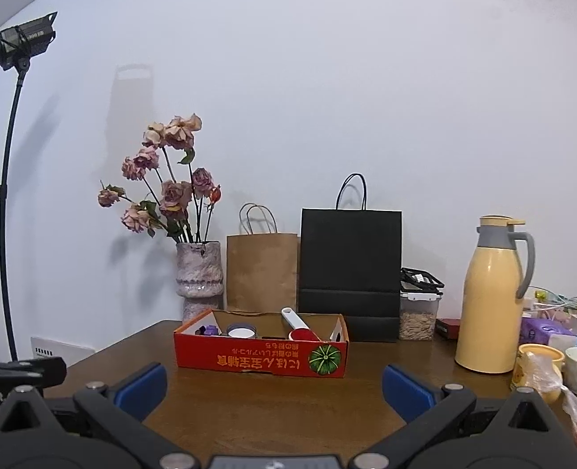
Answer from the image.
**Distance of the spot at <335, 17> from camera < 2 m?**
yes

**Estimate the distance from the camera to the spot at <225, 133>. Report lengths in m.**
I'd estimate 0.979 m.

**How far back from the lens is the spot at <511, 287>? Report lengths in m.**
It's about 0.531 m away.

**How big is the depth gap between the spot at <264, 240> and the spot at <15, 450>? Report lengths in m.**
That's about 0.859 m.

**Quick one: depth of the spot at <114, 335>? Report lengths in m.**
1.031 m.

**Is the spot at <95, 293> in excess of 2 m from the lens?**
no

**What's the distance between the spot at <264, 240> and the spot at <511, 287>? Report lengths in m.**
Looks like 0.623 m.

